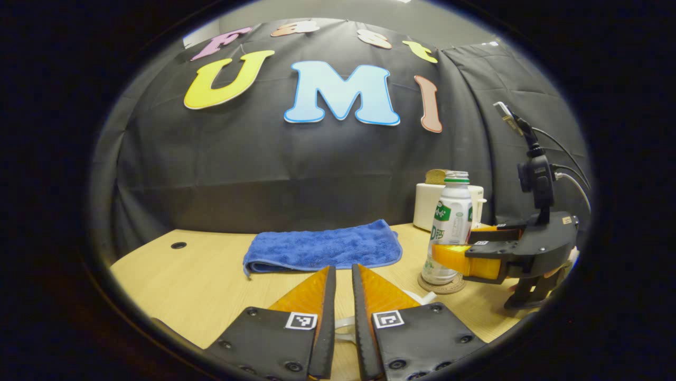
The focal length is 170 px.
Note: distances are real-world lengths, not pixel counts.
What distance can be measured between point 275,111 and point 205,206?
1.401 feet

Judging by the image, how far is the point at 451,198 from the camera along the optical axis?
0.19 meters

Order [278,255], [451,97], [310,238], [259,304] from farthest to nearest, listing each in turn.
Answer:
[451,97] → [310,238] → [278,255] → [259,304]

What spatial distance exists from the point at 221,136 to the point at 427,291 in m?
0.69

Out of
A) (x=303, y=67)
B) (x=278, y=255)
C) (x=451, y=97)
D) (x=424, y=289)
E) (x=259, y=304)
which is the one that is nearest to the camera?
(x=259, y=304)

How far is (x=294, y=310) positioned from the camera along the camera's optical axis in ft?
0.20

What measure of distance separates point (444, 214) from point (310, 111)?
0.49m

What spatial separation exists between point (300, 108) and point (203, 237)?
0.58 m

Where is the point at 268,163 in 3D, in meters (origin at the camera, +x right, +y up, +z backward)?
(-0.213, 0.099, -0.468)

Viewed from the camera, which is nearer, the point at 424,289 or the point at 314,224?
the point at 424,289

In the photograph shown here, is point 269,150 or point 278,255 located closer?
point 278,255

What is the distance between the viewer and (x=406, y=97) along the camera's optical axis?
1.663ft

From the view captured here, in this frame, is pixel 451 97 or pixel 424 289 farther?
pixel 451 97

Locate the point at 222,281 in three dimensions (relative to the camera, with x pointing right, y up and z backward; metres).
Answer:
(-0.218, -0.190, -0.215)

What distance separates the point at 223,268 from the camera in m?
0.26

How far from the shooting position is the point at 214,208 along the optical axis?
0.44m

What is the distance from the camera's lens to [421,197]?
0.50m

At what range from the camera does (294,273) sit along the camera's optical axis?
0.947ft

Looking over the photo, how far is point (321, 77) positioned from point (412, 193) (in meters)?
0.58

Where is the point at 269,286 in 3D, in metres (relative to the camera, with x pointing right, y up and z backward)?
(-0.123, -0.188, -0.235)

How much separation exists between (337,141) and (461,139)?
53.2 centimetres

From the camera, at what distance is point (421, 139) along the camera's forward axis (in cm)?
53.3

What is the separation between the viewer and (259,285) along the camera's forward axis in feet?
0.76
